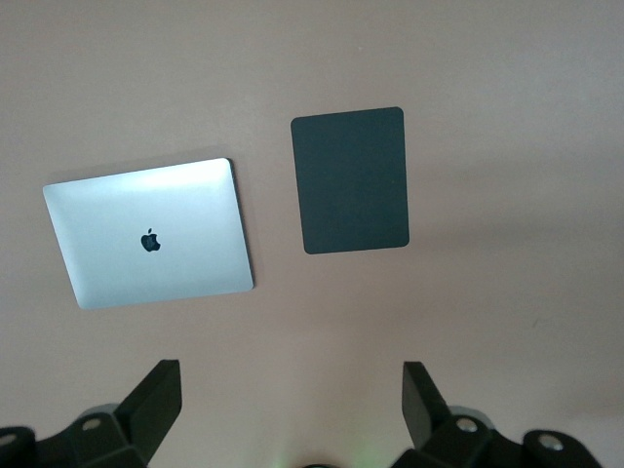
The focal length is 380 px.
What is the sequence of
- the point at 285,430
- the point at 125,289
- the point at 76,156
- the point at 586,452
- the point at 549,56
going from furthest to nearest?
the point at 285,430 → the point at 125,289 → the point at 76,156 → the point at 549,56 → the point at 586,452

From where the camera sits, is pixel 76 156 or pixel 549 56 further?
pixel 76 156

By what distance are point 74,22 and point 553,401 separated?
37.91 inches

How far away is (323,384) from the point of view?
657 mm

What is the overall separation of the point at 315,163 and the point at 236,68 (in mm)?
176

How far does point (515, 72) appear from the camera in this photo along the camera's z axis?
52.5cm

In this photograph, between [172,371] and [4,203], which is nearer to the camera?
[172,371]

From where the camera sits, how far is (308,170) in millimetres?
569

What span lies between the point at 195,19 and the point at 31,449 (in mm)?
570

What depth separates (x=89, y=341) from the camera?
0.658m

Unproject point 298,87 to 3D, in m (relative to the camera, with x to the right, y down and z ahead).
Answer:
(-0.023, -0.217, 0.543)

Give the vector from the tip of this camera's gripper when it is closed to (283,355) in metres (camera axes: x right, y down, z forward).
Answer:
(-0.044, 0.139, 0.483)

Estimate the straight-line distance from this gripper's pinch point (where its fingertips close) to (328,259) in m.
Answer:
0.440

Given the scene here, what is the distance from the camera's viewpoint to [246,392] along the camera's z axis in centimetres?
66.8

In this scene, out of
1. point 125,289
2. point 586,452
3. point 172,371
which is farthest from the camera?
point 125,289

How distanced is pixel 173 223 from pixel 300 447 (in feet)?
1.519

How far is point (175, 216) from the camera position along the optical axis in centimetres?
58.9

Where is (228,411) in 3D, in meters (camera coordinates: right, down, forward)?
(-0.156, 0.314, 0.680)

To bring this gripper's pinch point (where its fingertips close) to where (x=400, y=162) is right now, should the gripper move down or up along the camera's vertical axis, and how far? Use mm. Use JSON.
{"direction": "up", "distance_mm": 175}

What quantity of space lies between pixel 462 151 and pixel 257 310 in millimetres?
405

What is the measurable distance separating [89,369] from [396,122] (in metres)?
0.672

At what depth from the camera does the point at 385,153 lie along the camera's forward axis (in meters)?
0.558

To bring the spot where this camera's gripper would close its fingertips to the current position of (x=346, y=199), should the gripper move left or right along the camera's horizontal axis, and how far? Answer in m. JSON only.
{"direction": "right", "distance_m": 0.058}

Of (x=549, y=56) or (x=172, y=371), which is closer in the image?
(x=172, y=371)

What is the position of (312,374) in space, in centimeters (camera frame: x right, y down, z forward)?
(-0.5, 23.7, 65.4)

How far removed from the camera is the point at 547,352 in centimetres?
62.3

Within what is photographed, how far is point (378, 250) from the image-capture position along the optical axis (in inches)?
23.39
